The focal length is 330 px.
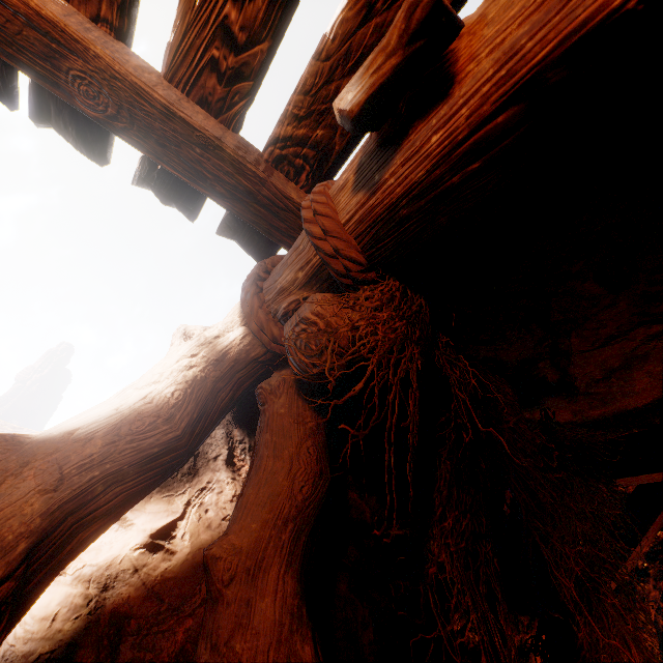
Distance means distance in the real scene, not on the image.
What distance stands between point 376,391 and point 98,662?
1.27 metres

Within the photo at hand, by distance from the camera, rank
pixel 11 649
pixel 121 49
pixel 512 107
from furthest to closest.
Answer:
pixel 121 49
pixel 11 649
pixel 512 107

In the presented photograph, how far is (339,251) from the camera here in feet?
3.74

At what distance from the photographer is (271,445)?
4.60 feet

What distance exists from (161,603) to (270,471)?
0.60 meters

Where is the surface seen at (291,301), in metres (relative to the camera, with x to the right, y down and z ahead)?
(-0.17, -0.12, 1.38)

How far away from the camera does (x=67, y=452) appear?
3.42 feet

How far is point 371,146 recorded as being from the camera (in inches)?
42.4

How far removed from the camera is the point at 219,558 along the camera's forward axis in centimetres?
109

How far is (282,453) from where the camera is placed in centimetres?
138

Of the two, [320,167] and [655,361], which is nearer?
[320,167]

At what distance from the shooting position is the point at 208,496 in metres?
1.61

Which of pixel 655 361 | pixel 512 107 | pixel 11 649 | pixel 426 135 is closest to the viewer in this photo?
pixel 512 107

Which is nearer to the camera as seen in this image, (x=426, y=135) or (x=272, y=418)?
(x=426, y=135)

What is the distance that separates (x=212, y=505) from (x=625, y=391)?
2467mm

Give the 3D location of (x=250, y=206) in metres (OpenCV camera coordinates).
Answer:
(-0.38, -0.59, 1.56)

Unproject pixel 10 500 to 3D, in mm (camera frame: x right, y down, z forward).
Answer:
(-885, 468, 915)

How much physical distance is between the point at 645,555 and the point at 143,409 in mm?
3836

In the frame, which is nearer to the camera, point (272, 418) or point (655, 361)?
point (272, 418)

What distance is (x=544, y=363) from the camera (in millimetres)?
1922

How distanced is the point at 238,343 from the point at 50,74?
125 cm

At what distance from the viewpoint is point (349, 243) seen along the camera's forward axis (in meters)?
1.13

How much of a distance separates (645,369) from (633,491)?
1303 mm
